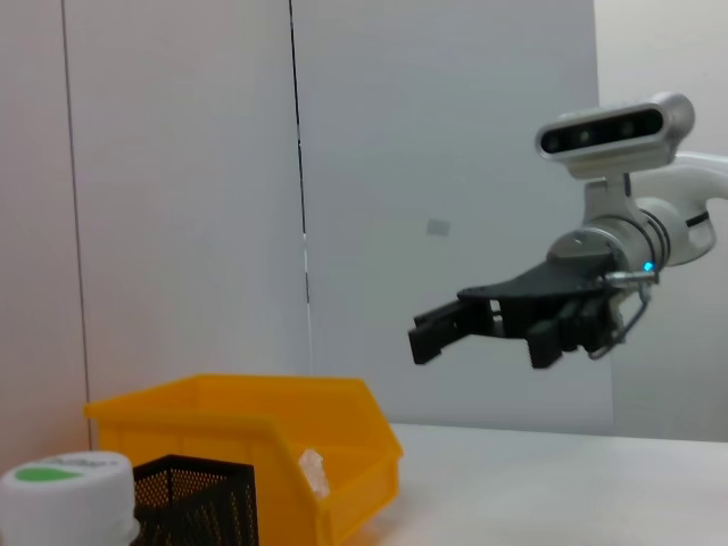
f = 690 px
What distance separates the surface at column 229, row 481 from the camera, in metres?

0.375 metres.

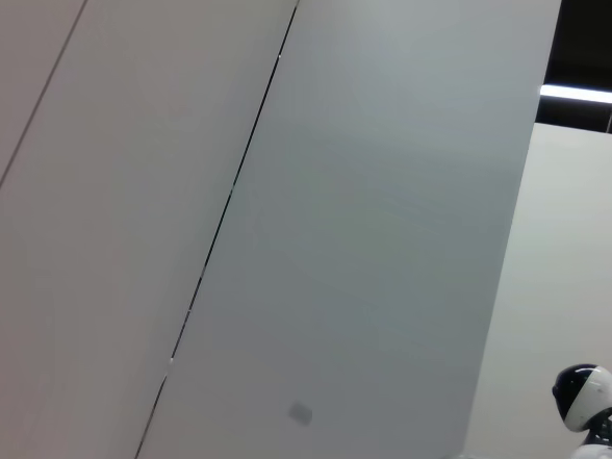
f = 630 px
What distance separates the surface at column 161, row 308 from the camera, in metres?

0.813 metres.

